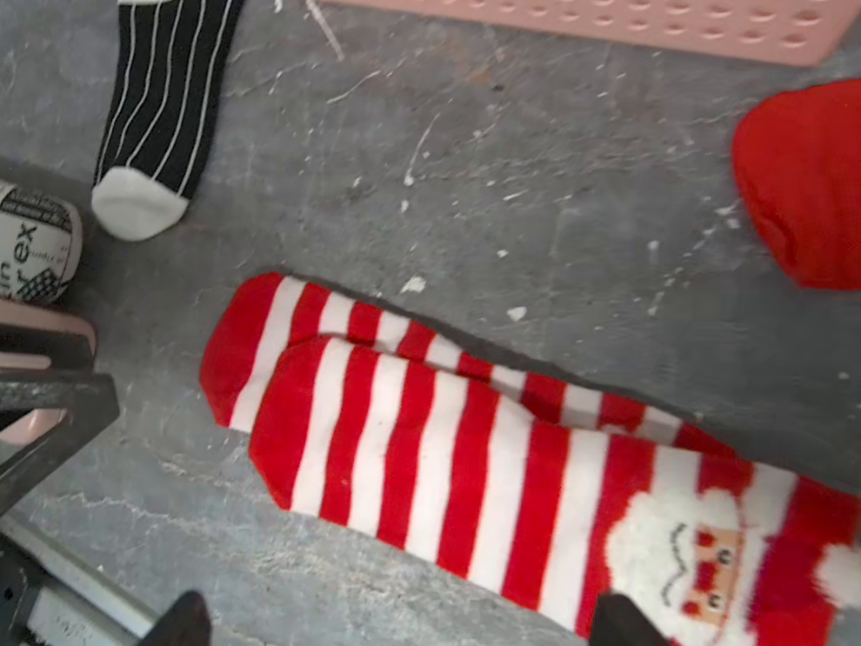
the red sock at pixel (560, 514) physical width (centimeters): 7.4
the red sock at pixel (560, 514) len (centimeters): 24.3
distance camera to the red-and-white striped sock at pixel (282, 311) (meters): 0.296
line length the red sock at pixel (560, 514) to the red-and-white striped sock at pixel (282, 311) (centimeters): 15.7
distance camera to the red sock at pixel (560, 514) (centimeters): 23.8
